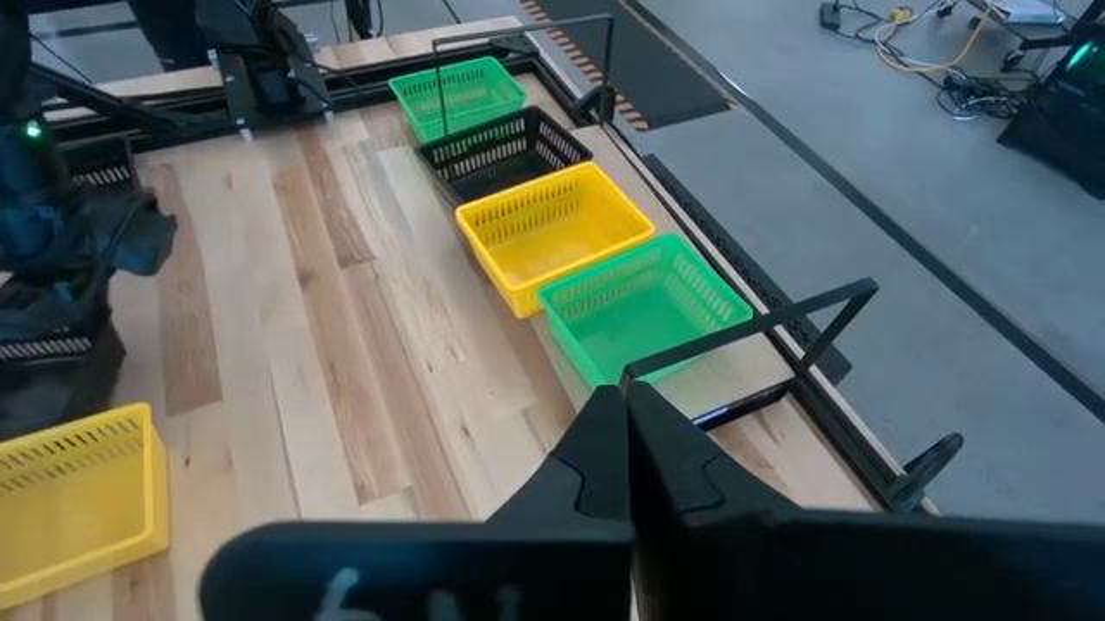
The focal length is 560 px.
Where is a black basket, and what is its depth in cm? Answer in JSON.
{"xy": [520, 147], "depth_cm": 71.0}
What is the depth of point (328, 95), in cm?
75.1
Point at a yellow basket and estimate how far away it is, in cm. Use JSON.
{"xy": [546, 226], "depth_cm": 58.7}
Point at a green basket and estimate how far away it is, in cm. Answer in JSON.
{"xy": [650, 299], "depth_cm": 55.3}
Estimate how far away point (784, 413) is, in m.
0.529
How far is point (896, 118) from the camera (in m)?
2.423
